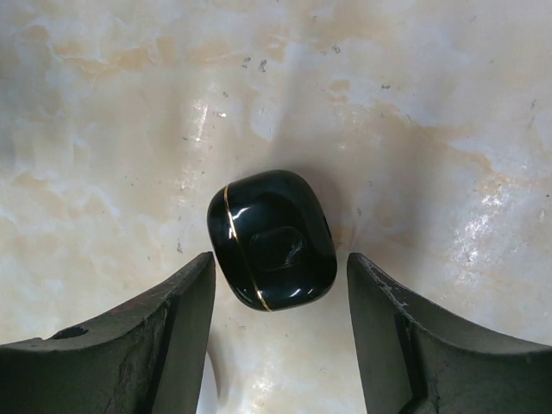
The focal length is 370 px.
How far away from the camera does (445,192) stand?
0.134 m

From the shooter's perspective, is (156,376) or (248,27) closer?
(156,376)

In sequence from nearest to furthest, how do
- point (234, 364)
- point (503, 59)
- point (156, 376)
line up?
point (156, 376)
point (503, 59)
point (234, 364)

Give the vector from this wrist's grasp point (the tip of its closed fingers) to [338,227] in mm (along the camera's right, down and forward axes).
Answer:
(23, -13, 0)

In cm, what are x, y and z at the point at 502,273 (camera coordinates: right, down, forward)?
(8.4, 2.5, 13.4)

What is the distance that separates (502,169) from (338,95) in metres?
0.064

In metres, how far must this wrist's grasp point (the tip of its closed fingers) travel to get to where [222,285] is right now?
0.038

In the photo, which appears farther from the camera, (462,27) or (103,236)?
(103,236)

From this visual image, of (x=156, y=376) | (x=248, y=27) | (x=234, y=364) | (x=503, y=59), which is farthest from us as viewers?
(x=234, y=364)

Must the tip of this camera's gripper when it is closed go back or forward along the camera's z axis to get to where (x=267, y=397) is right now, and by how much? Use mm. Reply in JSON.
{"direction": "forward", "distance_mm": 31}

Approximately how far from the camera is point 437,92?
0.127 m

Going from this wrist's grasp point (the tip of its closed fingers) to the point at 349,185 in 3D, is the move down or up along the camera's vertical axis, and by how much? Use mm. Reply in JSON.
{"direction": "up", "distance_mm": 30}

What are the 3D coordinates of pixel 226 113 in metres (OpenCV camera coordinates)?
(-0.020, -0.038, 0.151)

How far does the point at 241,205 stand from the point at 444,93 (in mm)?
81

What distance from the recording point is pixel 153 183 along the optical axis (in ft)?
0.555

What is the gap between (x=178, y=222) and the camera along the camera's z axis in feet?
0.560

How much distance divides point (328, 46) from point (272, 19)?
2.3 centimetres

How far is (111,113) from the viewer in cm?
16.7

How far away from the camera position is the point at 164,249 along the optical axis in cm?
17.6

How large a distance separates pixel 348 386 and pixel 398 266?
2.46 inches

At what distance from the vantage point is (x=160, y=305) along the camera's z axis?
0.092 metres

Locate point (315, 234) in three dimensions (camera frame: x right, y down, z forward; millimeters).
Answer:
(14, 10, 132)

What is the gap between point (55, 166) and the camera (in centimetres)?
18.3

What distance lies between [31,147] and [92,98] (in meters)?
0.045

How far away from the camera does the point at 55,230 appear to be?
193mm

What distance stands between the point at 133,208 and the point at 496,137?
0.502 feet

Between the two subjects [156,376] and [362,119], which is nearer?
[156,376]
